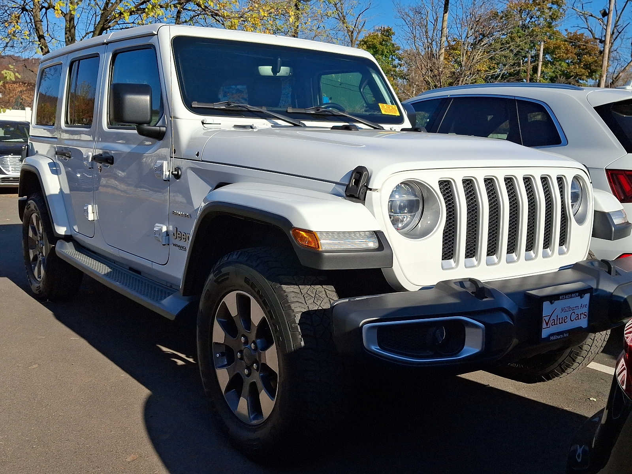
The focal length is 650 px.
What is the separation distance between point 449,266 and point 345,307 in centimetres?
58

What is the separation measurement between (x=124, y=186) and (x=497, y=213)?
2.46 meters

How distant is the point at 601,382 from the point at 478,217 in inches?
77.8

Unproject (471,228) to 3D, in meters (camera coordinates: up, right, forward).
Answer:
(0.04, 0.68, 2.83)

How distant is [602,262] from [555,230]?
262mm

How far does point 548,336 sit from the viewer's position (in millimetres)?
2637

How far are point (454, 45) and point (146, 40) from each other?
1822cm

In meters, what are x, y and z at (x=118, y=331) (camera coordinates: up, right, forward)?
(-0.72, -1.51, 4.95)

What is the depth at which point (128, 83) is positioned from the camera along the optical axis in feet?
13.3

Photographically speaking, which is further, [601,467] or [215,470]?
[215,470]

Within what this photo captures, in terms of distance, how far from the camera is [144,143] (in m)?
3.98

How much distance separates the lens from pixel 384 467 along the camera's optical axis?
300 centimetres

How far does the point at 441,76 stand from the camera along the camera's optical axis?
18.4 meters

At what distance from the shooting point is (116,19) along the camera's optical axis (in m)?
17.7

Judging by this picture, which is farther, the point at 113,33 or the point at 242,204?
the point at 113,33

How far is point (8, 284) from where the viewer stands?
255 inches

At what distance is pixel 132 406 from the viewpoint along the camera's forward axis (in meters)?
3.62

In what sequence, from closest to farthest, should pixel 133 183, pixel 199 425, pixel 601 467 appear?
pixel 601 467 → pixel 199 425 → pixel 133 183

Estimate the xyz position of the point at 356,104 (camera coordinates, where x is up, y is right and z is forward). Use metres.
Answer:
(0.90, 0.27, 4.38)

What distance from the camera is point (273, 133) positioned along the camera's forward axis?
347 cm

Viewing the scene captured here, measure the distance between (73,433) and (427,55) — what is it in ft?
56.9

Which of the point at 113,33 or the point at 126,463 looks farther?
the point at 113,33

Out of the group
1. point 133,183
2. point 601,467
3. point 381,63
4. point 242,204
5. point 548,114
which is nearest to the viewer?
point 601,467
